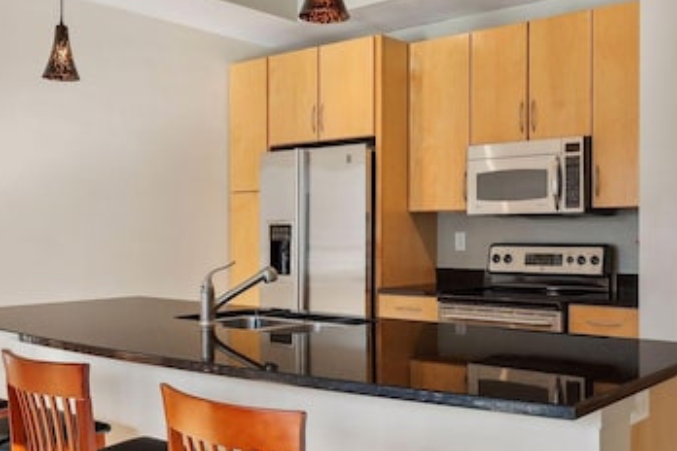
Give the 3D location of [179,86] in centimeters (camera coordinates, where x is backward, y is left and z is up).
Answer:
(-501, 99, 87)

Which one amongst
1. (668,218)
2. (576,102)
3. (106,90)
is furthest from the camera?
(106,90)

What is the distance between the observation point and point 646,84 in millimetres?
3353

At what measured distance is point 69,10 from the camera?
14.6 feet

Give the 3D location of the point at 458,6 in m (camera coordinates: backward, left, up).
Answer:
(-4.64, -0.71, 1.29)

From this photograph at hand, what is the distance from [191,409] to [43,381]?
586 mm

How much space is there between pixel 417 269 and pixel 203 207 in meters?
1.45

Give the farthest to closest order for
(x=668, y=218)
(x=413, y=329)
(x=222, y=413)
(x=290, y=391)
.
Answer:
(x=668, y=218) > (x=413, y=329) > (x=290, y=391) > (x=222, y=413)

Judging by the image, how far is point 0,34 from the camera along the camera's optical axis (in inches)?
164

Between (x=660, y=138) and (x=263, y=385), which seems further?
(x=660, y=138)

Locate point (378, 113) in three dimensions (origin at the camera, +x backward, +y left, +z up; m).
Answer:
(-4.45, -0.23, 0.63)

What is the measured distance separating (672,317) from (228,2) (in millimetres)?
2927

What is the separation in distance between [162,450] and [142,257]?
2.79 metres

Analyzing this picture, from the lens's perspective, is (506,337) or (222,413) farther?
(506,337)

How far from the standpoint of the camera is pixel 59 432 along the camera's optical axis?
1886 millimetres

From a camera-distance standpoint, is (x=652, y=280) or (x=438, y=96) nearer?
(x=652, y=280)

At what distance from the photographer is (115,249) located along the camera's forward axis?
4684 millimetres

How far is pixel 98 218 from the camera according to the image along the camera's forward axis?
4593mm

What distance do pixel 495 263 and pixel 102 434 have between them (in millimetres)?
2685

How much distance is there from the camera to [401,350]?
2.04 m

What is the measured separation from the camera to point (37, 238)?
4315 millimetres

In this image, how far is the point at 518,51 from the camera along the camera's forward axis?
13.4 ft

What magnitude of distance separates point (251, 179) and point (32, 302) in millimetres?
1535
